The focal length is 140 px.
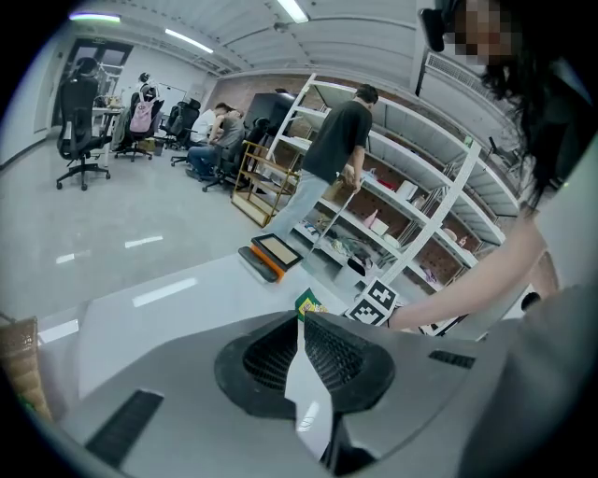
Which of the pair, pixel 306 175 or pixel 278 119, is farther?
pixel 278 119

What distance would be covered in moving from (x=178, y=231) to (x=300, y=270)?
1026mm

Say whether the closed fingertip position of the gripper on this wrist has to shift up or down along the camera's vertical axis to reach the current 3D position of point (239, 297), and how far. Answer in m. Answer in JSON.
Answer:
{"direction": "down", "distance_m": 0.088}

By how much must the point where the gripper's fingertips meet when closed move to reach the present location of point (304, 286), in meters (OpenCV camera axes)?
(0.002, 0.101, 0.370)

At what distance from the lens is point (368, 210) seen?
70.73 inches

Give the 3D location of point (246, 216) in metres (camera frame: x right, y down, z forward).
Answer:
(-0.645, -0.305, 1.577)

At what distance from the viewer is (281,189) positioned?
1292 millimetres

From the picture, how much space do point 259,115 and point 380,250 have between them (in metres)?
2.81

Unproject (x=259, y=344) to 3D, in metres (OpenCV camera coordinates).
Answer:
(-0.025, 0.061, 0.071)

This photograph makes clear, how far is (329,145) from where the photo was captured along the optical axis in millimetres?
814

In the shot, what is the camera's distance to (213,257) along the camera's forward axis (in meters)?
0.92

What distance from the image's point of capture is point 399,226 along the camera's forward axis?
5.392ft

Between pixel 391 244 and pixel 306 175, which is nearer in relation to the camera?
pixel 306 175

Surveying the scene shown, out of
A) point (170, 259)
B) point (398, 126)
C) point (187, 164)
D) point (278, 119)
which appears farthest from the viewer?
point (187, 164)

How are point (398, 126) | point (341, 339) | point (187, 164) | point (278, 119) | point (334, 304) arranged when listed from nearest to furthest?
point (341, 339) < point (334, 304) < point (398, 126) < point (278, 119) < point (187, 164)

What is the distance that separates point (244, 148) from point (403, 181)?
2.00m

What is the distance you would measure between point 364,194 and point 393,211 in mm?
447

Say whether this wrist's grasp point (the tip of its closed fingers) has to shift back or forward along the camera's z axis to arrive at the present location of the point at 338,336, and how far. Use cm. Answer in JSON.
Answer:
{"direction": "back", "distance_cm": 3.7}

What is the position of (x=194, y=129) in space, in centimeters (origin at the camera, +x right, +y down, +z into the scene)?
(-166.5, -177.2, 153.6)

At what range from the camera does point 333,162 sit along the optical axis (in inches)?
33.82

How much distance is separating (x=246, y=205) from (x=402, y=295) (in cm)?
230.0

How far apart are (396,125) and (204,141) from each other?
2737mm

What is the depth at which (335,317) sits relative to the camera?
87 millimetres

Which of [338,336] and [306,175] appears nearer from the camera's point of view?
[338,336]

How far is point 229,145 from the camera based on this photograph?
1.46 meters

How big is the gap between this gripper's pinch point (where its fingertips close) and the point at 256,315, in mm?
267

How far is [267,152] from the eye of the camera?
1.65 metres
